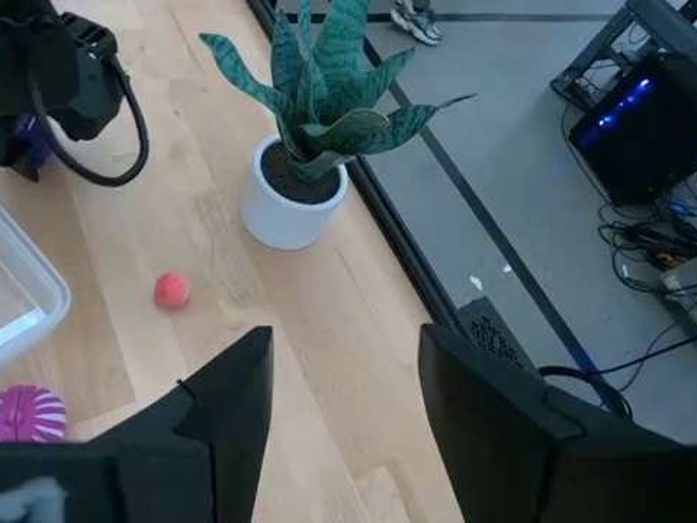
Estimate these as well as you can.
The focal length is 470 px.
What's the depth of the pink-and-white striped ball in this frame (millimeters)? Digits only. 313
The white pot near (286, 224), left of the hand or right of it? left
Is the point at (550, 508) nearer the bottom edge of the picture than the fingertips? yes
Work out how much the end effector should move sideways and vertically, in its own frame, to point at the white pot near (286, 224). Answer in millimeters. left 24 / down 66
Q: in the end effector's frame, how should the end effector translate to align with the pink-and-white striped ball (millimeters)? left 198 / down 150
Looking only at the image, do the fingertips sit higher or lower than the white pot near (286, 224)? lower
